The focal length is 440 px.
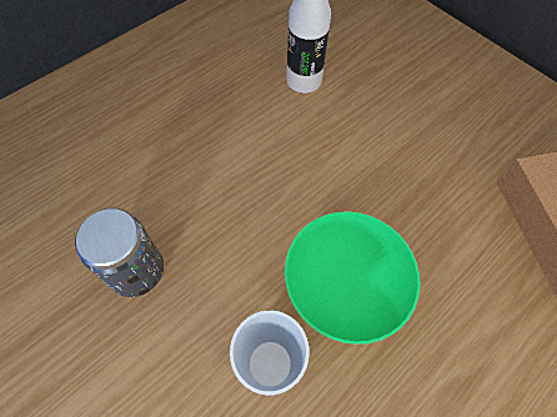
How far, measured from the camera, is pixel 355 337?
20.15 inches

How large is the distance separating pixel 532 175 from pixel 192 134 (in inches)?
19.00

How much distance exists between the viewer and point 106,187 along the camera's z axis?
2.069 feet

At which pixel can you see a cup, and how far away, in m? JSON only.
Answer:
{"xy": [269, 352], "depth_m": 0.533}

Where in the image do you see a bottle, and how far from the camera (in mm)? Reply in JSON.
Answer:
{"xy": [309, 24], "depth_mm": 585}

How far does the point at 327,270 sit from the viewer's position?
22.73 inches

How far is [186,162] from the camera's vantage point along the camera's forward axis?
651 mm

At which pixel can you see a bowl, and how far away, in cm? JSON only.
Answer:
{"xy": [352, 277], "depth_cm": 57.3}

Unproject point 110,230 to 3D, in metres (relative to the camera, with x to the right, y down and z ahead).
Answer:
(-0.180, 0.023, 0.473)

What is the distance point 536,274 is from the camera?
583mm

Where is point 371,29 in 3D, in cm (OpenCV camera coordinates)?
(17.1, -32.9, 77.9)

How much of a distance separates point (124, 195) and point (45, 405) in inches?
10.57

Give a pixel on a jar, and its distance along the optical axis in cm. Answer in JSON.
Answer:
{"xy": [119, 252], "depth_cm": 46.2}

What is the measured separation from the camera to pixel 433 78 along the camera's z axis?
729 mm

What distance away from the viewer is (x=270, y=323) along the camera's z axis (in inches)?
18.98

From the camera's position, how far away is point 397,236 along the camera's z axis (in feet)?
1.81
